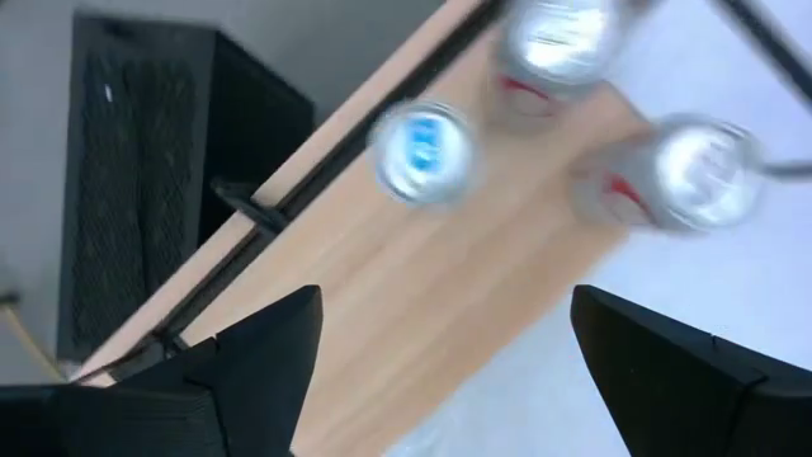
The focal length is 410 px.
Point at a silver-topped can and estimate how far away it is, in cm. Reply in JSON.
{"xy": [562, 36], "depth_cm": 19.9}
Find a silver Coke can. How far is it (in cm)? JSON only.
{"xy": [673, 182], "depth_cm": 20.2}
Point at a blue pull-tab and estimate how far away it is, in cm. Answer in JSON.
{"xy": [424, 126], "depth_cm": 19.7}
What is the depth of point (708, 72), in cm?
35.3
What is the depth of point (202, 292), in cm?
36.8
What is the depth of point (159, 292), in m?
0.374
